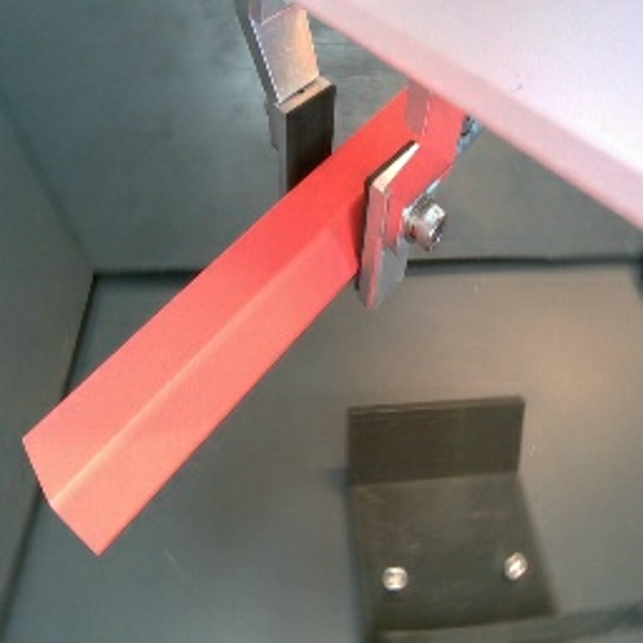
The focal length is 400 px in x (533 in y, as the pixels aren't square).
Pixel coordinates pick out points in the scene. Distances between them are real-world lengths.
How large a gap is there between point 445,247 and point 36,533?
34.8cm

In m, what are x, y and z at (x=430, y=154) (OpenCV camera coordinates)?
(0.036, -0.040, 0.122)

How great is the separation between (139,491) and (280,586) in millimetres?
160

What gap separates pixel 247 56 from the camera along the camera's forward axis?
32.1cm

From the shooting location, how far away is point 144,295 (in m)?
0.335

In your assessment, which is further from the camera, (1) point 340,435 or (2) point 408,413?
(1) point 340,435

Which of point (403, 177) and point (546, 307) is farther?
point (546, 307)

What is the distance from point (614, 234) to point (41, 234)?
0.500 m

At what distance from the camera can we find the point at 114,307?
1.076 ft

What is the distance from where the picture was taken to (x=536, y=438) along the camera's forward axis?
28.9 cm

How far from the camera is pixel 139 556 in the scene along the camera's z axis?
9.63 inches

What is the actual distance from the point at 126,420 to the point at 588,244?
41.2cm

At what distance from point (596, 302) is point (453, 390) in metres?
0.162

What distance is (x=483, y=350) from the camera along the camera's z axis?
1.059ft

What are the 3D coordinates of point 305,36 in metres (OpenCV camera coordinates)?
(-0.003, -0.076, 0.138)

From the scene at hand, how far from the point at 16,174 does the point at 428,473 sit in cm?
35.0

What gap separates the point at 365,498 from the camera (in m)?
0.259

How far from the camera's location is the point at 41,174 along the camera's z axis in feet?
1.048

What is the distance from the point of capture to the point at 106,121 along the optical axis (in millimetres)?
320

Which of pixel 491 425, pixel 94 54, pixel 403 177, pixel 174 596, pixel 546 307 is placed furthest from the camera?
pixel 546 307

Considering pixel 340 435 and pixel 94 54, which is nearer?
pixel 340 435

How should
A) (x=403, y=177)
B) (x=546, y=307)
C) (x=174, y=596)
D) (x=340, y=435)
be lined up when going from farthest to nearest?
1. (x=546, y=307)
2. (x=340, y=435)
3. (x=174, y=596)
4. (x=403, y=177)

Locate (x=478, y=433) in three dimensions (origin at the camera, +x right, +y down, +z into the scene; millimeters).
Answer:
(110, 55, 262)
